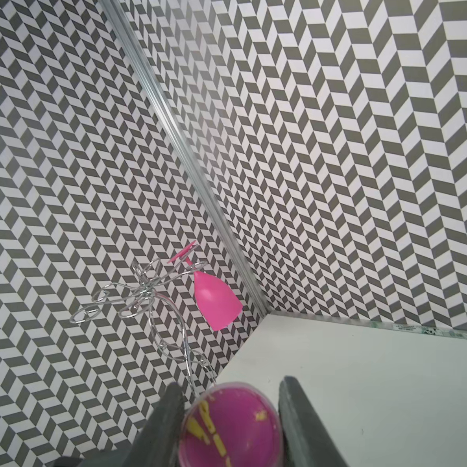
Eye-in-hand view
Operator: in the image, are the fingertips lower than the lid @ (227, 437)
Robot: no
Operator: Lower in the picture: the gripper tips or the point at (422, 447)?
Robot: the point at (422, 447)
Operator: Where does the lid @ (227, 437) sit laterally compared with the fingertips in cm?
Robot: left 0.1 cm
